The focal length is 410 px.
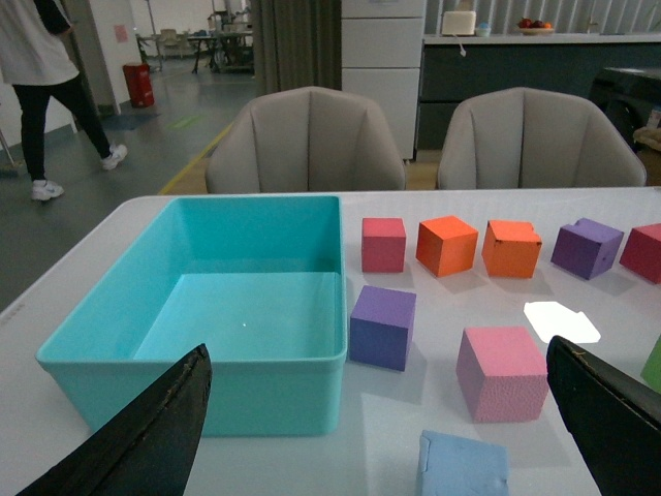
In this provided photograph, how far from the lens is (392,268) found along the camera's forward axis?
1.907ft

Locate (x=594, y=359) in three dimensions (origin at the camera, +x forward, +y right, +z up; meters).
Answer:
(0.088, 0.057, -0.023)

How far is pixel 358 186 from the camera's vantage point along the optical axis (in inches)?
40.16

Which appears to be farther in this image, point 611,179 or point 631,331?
point 611,179

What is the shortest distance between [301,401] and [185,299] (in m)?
0.27

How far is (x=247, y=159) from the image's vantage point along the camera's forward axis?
101.1 cm

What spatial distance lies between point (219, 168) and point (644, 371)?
2.827ft

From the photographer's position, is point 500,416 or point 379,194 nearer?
point 500,416

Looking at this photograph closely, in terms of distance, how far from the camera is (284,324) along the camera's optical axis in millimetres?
493

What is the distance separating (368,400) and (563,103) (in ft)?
3.19

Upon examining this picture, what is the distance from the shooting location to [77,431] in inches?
14.61

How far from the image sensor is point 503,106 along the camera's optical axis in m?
1.02

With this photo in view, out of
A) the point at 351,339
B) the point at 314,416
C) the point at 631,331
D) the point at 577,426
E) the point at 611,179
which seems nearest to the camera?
the point at 577,426

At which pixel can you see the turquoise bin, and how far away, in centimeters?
[270,397], 32.4 centimeters

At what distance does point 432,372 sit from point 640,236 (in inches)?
14.93

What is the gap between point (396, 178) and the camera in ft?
3.13

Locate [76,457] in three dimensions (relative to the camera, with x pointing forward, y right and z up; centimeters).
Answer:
(6.6, -4.1, -3.3)

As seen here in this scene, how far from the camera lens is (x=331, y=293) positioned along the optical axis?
54.5 centimetres
